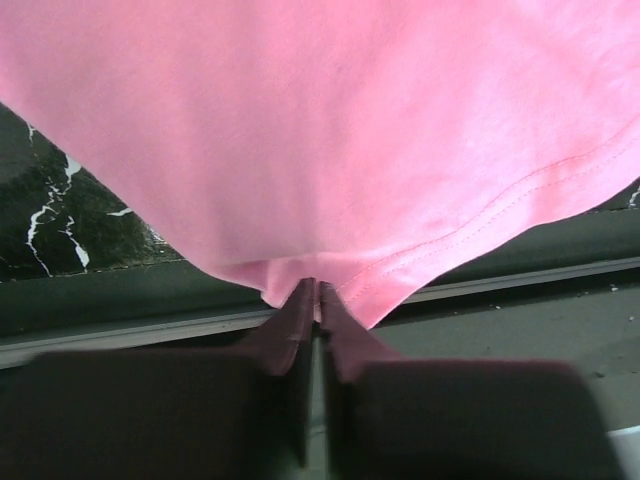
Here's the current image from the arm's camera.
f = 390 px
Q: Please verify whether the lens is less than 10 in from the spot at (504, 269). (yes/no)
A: yes
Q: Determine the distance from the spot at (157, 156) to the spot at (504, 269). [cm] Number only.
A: 14.5
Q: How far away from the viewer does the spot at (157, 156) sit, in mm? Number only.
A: 113
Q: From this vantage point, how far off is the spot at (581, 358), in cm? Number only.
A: 20.4
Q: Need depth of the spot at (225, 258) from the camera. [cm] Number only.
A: 13.3
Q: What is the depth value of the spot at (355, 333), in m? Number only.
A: 0.095
